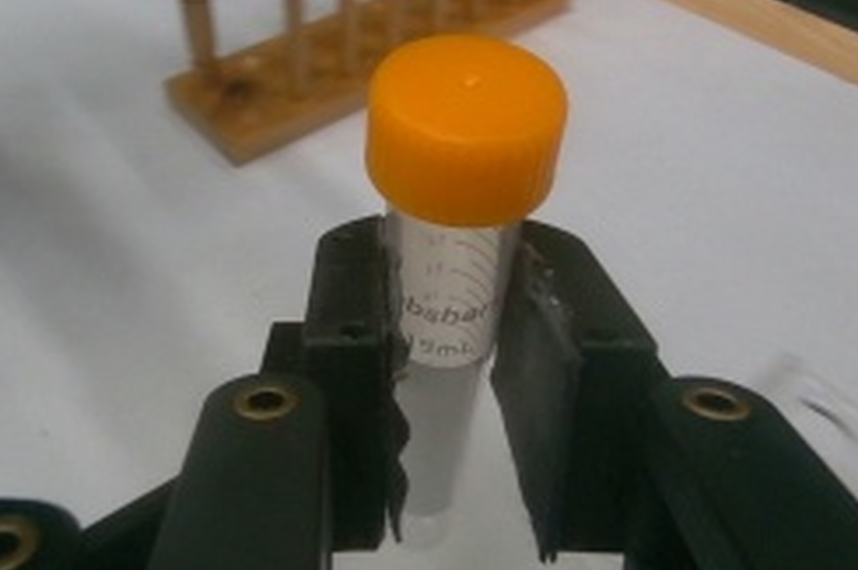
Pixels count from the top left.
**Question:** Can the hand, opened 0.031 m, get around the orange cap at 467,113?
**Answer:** yes

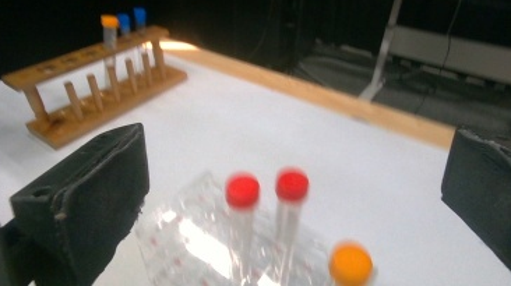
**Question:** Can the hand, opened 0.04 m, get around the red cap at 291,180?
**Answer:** yes

